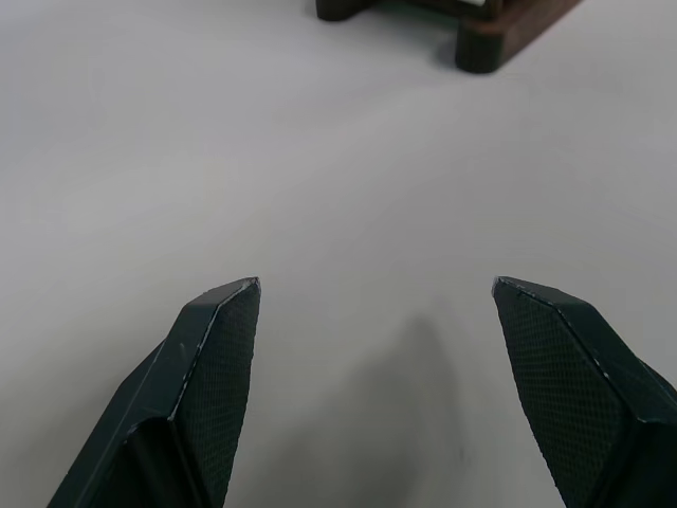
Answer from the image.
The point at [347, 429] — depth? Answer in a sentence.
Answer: From the viewpoint of this photo, the point at [347, 429] is 10.4 centimetres away.
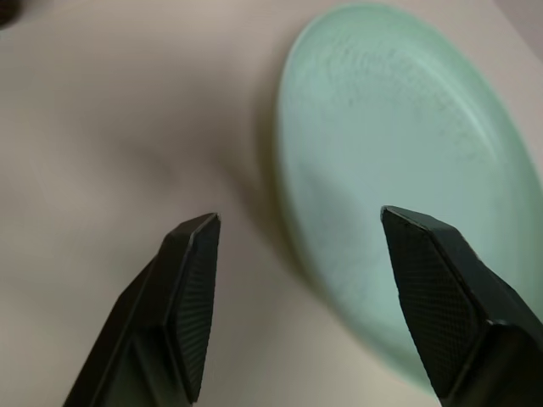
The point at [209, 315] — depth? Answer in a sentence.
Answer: From the viewpoint of this photo, the point at [209, 315] is 8.2 centimetres away.
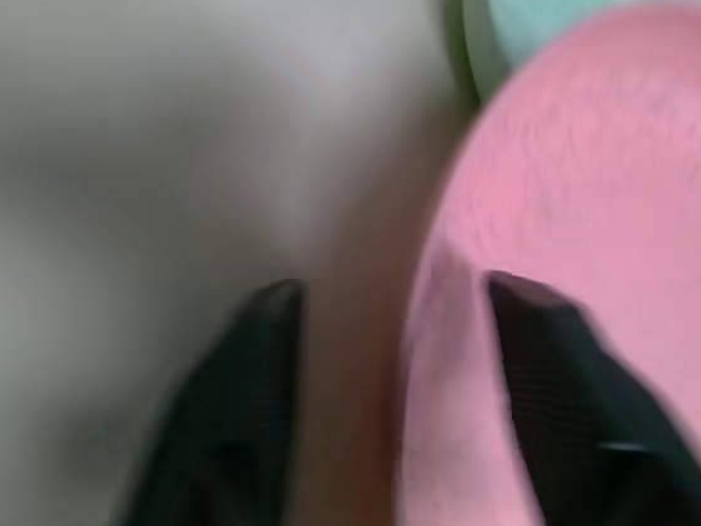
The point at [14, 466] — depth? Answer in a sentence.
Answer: From the viewpoint of this photo, the point at [14, 466] is 7.9 centimetres away.
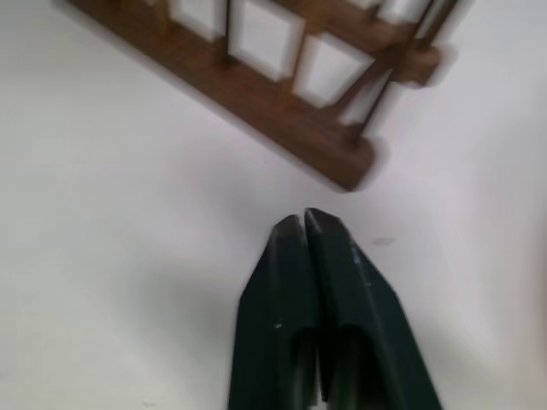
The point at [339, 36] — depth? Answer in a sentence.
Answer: From the viewpoint of this photo, the point at [339, 36] is 20.1 centimetres away.
